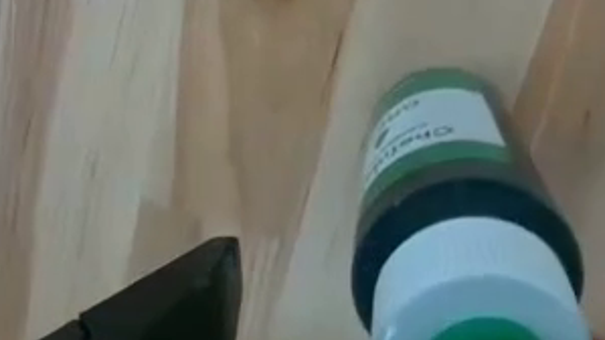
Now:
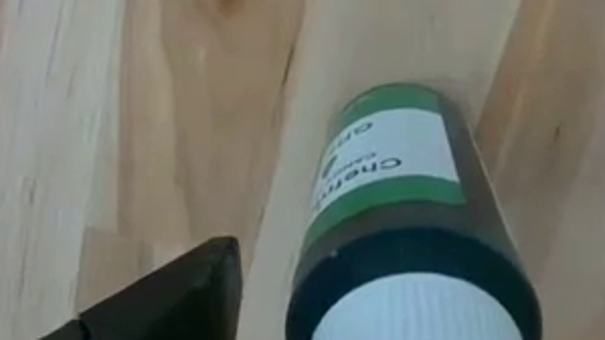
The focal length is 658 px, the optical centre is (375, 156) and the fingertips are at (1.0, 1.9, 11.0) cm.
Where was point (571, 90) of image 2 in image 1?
[603, 75]
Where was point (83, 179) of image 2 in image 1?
[141, 155]
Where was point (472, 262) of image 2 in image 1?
[520, 208]
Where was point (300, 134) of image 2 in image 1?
[346, 116]
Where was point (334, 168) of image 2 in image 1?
[388, 138]
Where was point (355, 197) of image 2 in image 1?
[410, 159]
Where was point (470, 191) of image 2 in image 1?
[515, 154]
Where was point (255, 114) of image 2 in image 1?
[306, 94]
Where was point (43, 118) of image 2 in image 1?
[107, 97]
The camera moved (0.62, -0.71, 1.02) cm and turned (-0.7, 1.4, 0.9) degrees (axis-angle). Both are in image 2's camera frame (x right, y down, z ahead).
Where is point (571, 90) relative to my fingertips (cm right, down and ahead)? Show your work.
In image 1: (603, 75)
Lens distortion: small
Corrected for the turn = (603, 75) rotated by (0.7, -1.4, -0.9) degrees = (584, 64)
Parallax in y = 64 − 90 = -26 px
Pixels from centre = 64 − 156 = -92 px
Depth = (focal length × move down − pixels from centre × move ahead) / parallax = (658 × (-0.71) − (-92) × 1.02) / (-26) = (-467.18 − (-93.84)) / (-26) = -373.34 / (-26) = 14.4 cm
Right of the camera = (x − centre x) × depth / focal length = (571 − 375) × 14.4 / 658 = 4.3 cm
Down from the camera = (y − centre y) × depth / focal length = (90 − 156) × 14.4 / 658 = -1.4 cm
From the fingertips = (right, down, depth) − fingertips = (4.3, -1.4, 14.4) − (1.0, 1.9, 11.0) = (3.3, -3.3, 3.4) cm
Between the fingers? no
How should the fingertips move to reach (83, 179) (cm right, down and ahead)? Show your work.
In image 1: (141, 155)
Lens distortion: small
Corrected for the turn = (141, 155) rotated by (0.7, -1.4, -0.9) degrees = (123, 151)
Parallax in x = 123 − 83 = 40 px
Pixels from centre = 123 − 375 = -252 px
Depth = (focal length × move right − pixels from centre × move ahead) / parallax = (658 × 0.62 − (-252) × 1.02) / 40 = (407.96 − (-257.04)) / 40 = 665 / 40 = 16.6 cm
Right of the camera = (x − centre x) × depth / focal length = (83 − 375) × 16.6 / 658 = -7.4 cm
Down from the camera = (y − centre y) × depth / focal length = (179 − 156) × 16.6 / 658 = 0.6 cm
From the fingertips = (right, down, depth) − fingertips = (-7.4, 0.6, 16.6) − (1.0, 1.9, 11.0) = (-8.4, -1.3, 5.6) cm
Between the fingers? no
